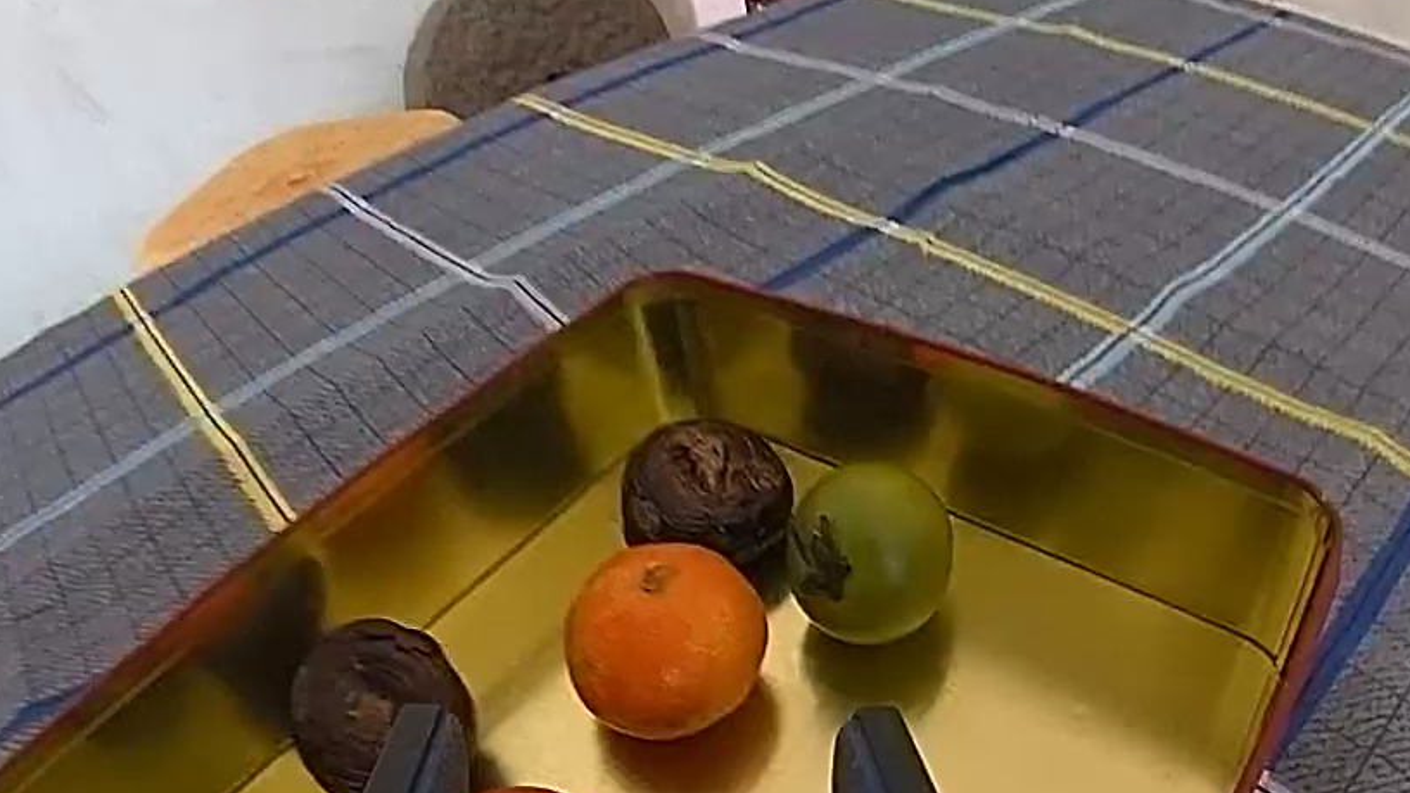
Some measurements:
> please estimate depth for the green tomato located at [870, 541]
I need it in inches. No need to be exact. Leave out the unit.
8
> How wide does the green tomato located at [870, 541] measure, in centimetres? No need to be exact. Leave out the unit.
3
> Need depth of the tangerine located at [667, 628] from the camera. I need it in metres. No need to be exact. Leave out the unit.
0.20
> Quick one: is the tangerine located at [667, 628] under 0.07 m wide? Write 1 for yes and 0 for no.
1
